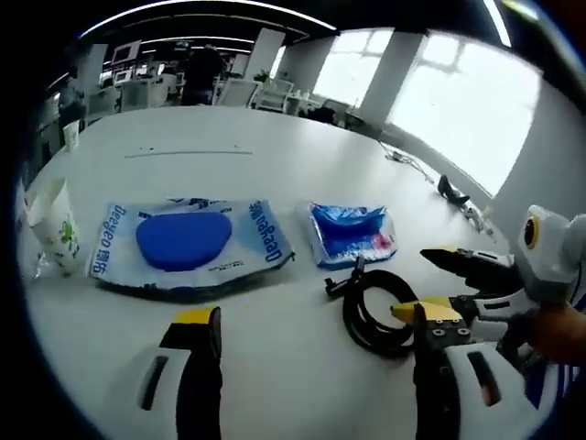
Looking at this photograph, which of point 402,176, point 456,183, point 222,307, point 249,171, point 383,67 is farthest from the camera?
point 383,67

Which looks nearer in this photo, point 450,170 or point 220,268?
point 220,268

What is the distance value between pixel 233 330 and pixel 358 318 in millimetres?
111

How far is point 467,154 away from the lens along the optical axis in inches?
57.34

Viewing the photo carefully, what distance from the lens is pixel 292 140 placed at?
21.03 inches

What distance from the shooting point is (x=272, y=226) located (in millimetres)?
192

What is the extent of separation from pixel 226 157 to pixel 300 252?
0.832 feet

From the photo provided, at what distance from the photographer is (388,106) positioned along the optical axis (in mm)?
2179

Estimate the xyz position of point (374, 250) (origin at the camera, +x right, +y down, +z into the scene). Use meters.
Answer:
(0.086, 0.034, 0.253)

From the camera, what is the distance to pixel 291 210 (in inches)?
10.73

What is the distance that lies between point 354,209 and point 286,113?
10.330 ft

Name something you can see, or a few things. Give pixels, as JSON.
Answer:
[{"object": "paper cup", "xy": [51, 225]}]

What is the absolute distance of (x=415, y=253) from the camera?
295mm

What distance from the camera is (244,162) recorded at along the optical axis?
1.110ft

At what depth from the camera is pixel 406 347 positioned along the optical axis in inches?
5.88

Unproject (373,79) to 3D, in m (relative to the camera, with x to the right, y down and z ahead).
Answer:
(0.989, -2.313, 2.301)

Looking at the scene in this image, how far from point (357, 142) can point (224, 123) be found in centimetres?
62.2

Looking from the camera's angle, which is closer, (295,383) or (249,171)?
(295,383)
